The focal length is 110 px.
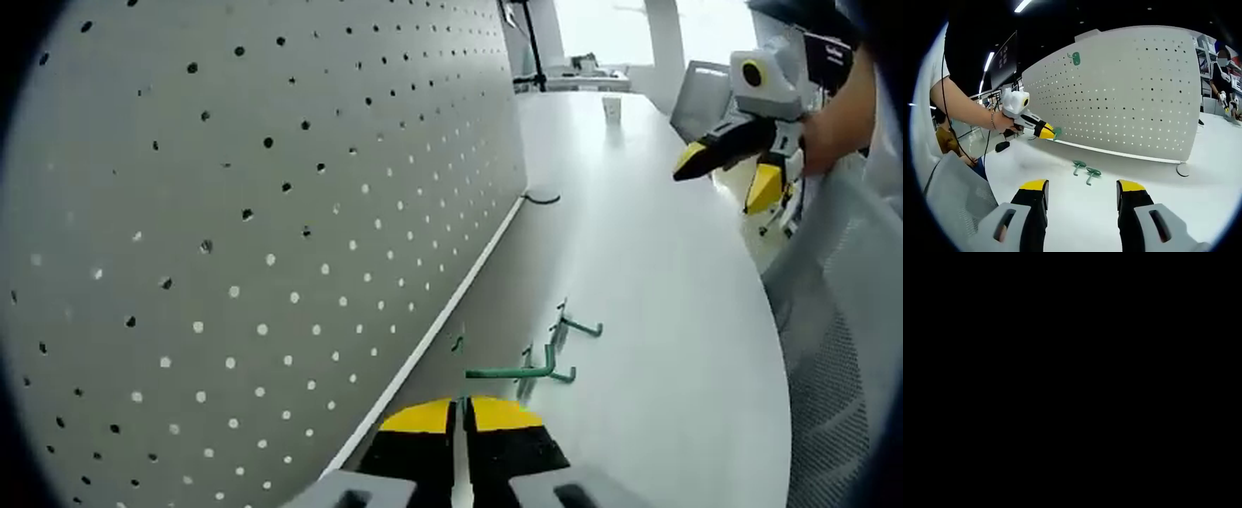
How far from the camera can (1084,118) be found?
1.197 feet

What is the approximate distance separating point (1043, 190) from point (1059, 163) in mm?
273

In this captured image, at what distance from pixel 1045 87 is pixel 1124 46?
1.108 feet

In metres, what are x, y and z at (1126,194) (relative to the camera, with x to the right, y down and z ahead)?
(0.039, 0.055, 0.077)

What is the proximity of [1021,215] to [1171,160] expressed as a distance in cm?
36.4

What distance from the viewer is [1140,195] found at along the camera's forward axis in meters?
0.068

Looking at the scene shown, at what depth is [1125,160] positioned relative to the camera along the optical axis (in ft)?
1.016

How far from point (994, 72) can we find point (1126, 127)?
3.950 feet

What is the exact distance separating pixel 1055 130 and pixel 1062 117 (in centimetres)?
10.6

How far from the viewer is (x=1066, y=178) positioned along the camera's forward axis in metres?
0.278

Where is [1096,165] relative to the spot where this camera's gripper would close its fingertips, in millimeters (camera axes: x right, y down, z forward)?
(35, 53, 183)

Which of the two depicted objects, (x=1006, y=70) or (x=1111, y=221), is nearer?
(x=1111, y=221)

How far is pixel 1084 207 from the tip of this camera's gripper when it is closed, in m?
0.123

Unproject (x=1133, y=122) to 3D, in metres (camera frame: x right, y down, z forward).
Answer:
(0.143, -0.018, 0.275)

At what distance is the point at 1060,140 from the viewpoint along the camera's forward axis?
489 mm

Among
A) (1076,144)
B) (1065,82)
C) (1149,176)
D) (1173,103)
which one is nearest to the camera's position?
(1173,103)

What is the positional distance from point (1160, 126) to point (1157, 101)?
66 millimetres

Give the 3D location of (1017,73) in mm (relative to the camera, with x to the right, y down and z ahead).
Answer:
(-428, -375, 585)

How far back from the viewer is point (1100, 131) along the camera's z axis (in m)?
0.350

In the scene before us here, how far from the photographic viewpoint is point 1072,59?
30.1 centimetres

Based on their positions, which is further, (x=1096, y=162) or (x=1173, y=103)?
(x=1096, y=162)

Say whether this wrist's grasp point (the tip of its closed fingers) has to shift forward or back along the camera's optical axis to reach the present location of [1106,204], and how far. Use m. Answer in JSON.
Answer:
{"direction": "forward", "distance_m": 0.058}

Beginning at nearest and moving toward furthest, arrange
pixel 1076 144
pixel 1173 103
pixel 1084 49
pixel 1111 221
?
pixel 1111 221 → pixel 1173 103 → pixel 1084 49 → pixel 1076 144

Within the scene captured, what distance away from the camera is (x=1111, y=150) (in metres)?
0.351

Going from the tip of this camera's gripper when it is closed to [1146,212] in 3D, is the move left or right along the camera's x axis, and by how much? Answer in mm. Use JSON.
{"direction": "right", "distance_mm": 31}

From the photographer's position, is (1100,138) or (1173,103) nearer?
(1173,103)

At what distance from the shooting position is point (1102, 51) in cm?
24.3
